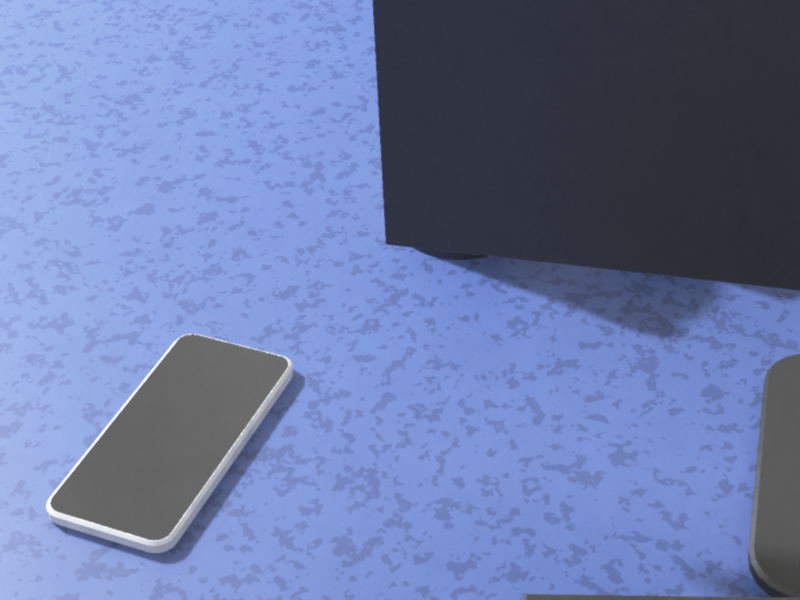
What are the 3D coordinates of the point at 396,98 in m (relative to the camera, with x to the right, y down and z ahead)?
(-0.002, -0.087, 0.703)

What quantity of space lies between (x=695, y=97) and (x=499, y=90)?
8.2 cm

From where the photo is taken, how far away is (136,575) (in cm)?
75.8

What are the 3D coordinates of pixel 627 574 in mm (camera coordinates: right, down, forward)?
(105, 127, 747)

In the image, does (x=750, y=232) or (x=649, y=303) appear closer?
(x=750, y=232)

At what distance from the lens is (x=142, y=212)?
986 mm

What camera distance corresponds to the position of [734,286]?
0.908 m

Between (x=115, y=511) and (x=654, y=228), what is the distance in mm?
290

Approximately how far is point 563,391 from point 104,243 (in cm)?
29.7

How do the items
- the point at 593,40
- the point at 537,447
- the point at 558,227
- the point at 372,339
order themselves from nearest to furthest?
the point at 593,40 < the point at 558,227 < the point at 537,447 < the point at 372,339

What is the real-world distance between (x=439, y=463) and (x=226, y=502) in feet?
0.351

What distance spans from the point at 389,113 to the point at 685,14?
0.138 metres

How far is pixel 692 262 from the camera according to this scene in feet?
2.365

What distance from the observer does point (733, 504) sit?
77.9 centimetres

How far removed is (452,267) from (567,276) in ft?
0.217

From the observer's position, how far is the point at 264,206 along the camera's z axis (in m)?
0.986

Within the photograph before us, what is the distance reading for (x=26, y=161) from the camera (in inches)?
40.72

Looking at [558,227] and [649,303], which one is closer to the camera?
[558,227]

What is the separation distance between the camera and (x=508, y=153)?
27.84 inches

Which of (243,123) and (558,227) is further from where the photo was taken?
(243,123)

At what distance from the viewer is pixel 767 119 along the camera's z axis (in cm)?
66.7

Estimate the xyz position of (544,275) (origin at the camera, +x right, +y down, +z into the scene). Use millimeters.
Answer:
(82, -14, 923)

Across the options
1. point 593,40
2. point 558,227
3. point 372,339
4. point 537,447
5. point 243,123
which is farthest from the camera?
point 243,123
